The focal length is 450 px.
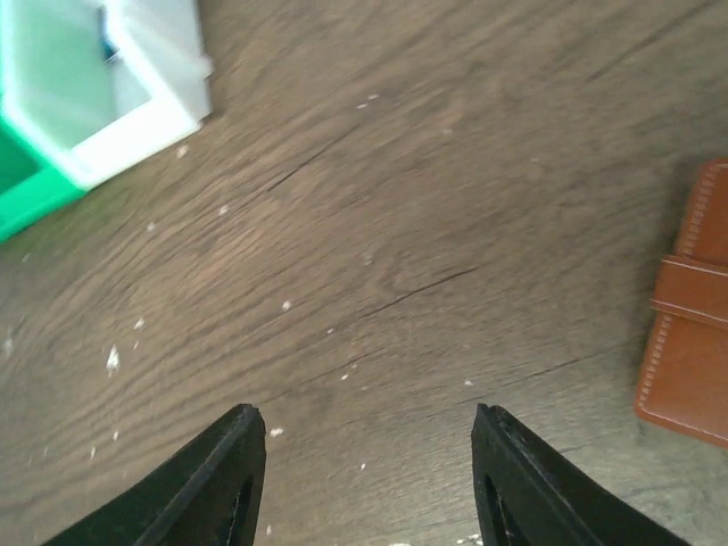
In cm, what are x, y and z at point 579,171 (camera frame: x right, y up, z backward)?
(10.1, 4.7, -20.4)

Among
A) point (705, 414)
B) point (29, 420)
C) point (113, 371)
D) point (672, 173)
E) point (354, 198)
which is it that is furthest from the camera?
point (29, 420)

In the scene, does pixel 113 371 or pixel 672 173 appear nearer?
pixel 672 173

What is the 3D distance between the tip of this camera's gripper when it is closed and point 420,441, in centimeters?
14.9

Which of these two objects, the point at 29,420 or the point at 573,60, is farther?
the point at 29,420

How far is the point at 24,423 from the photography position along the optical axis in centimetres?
40.5

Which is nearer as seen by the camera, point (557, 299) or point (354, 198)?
point (557, 299)

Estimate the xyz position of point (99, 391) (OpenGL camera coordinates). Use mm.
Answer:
(-213, -97, -357)

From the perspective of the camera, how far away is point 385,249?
0.812ft

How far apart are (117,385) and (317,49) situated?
291 mm

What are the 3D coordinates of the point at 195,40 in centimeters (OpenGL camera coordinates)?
(-12.0, 16.7, -31.6)

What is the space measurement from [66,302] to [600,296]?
1.355 ft

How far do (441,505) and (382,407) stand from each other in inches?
2.21

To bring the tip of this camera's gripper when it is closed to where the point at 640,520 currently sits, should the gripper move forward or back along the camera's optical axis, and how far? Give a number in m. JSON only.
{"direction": "back", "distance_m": 0.041}

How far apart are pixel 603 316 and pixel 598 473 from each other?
0.07 meters

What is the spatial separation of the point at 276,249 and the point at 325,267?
3.9 cm

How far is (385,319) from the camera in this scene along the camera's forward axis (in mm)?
245

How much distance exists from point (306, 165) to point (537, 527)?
24.2 centimetres

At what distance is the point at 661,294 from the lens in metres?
0.17

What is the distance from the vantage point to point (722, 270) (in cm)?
16.2

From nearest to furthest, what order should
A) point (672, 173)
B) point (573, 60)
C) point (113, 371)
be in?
point (672, 173)
point (573, 60)
point (113, 371)

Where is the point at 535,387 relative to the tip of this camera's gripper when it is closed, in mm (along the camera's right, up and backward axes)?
(80, -19, -112)

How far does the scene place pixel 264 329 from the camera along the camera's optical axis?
0.928ft

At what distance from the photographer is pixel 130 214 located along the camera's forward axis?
35.5cm

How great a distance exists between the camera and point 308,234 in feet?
0.89

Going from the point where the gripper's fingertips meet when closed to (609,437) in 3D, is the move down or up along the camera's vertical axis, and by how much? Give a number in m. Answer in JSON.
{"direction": "down", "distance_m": 0.037}

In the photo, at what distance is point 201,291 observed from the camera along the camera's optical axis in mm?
311
